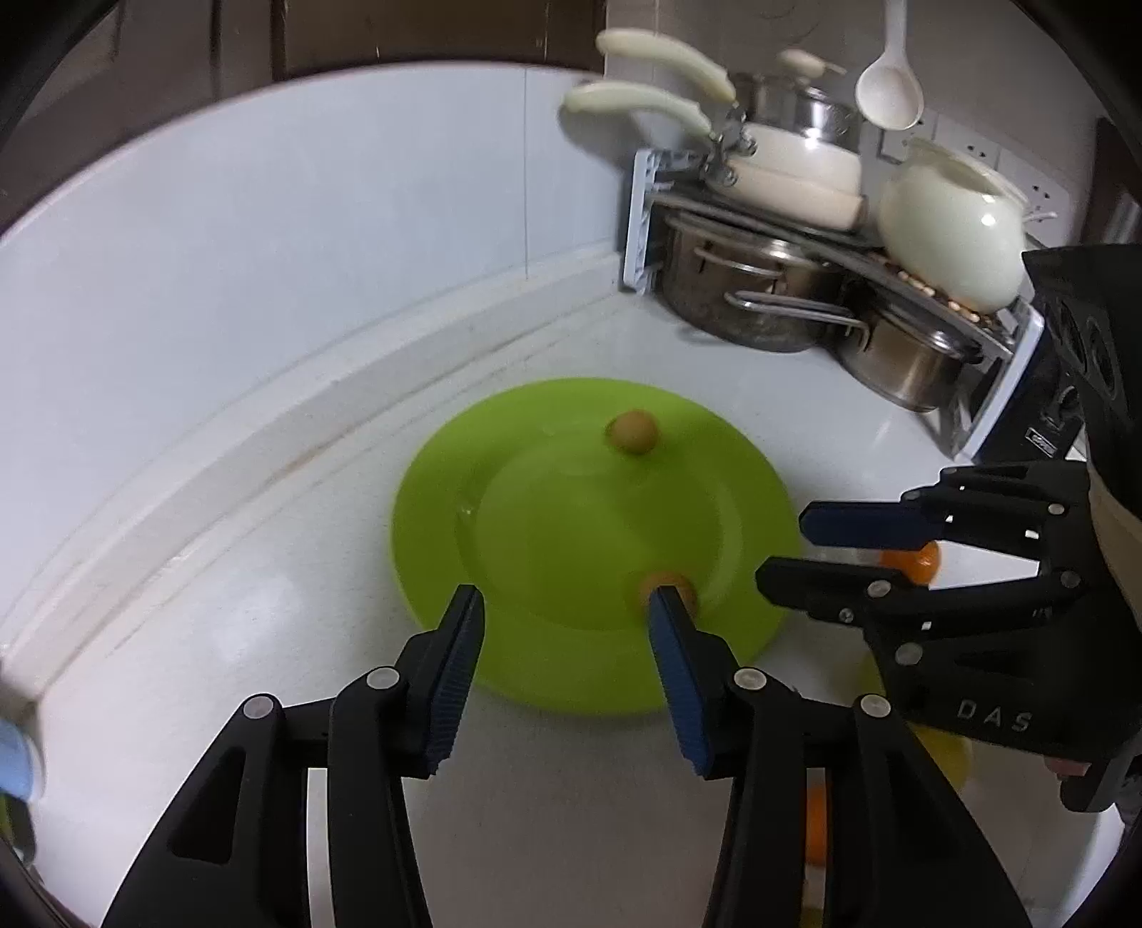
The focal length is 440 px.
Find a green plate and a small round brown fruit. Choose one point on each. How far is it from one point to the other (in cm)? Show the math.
Green plate: at (517, 500), depth: about 24.8 cm
Small round brown fruit: at (632, 433), depth: about 27.0 cm
Difference in the image plane: about 8.0 cm
Depth difference = 27.0 - 24.8 = 2.2 cm
Total distance = sqrt(difference in the image plane^2 + depth difference^2) = sqrt(8.0^2 + 2.2^2) = 8.3 cm
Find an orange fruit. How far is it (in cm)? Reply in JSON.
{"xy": [918, 565], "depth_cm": 19.0}
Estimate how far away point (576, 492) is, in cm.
25.4
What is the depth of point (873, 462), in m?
0.289
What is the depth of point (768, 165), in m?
0.279
